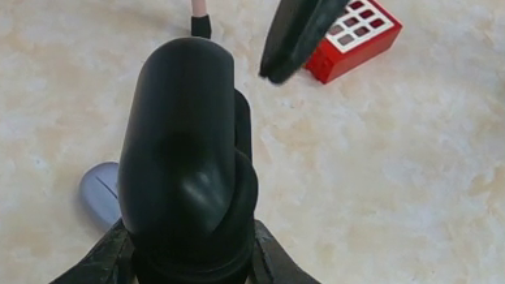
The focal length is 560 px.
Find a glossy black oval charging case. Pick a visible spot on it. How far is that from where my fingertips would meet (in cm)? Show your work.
Where the fingertips would meet: pixel (190, 234), depth ≈ 14.9 cm
Glossy black oval charging case: pixel (189, 170), depth ≈ 10.4 cm
Forward = object depth − fingertip depth = 10.4 − 14.9 = -4.5 cm
Right of the fingertips ≈ 0.0 cm
Down from the fingertips ≈ -1.8 cm
Distance = √(forward² + right² + down²) = √((-4.5)² + 0.0² + (-1.8)²) = 4.8 cm
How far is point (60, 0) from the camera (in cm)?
55.9
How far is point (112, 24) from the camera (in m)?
0.550
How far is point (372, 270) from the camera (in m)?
0.445
